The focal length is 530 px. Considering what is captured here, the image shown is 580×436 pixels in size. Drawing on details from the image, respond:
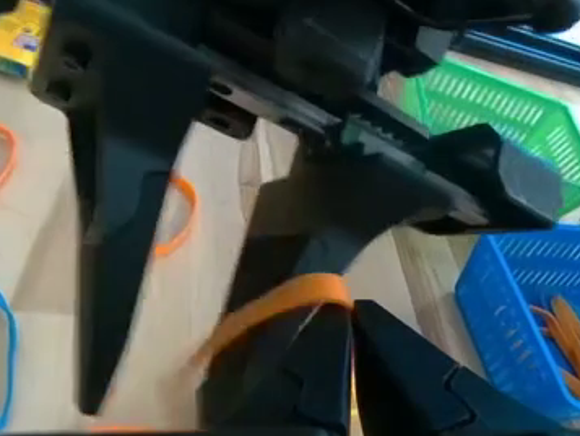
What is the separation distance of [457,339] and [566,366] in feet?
0.24

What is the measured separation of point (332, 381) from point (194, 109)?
0.06 metres

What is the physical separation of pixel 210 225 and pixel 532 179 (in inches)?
7.73

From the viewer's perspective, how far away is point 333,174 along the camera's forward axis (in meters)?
0.13

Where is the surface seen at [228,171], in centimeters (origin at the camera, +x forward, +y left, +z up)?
(33.7, 3.9, 2.9)

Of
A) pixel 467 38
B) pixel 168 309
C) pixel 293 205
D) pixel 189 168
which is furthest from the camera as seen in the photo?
pixel 467 38

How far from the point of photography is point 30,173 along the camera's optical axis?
0.29m

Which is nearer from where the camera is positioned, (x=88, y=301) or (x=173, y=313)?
(x=88, y=301)

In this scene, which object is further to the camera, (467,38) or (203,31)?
(467,38)

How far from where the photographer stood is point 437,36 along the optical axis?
126 millimetres

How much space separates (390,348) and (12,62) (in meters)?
0.32

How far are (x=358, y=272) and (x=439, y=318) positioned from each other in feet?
0.18

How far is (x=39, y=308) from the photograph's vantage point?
240 mm

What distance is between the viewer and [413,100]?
1.277 ft

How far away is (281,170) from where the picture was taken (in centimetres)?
35.5

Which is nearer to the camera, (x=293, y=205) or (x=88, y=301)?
(x=88, y=301)

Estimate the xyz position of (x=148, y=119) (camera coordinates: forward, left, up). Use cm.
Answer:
(10.4, 2.7, 1.9)

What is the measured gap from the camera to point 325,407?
0.06m

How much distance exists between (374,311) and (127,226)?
0.05 metres

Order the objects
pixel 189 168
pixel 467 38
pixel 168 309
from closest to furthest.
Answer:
pixel 168 309 < pixel 189 168 < pixel 467 38

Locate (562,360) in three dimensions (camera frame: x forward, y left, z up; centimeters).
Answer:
(32.0, -17.1, -8.9)

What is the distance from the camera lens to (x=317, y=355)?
3.02 inches

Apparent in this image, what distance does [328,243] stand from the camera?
127mm
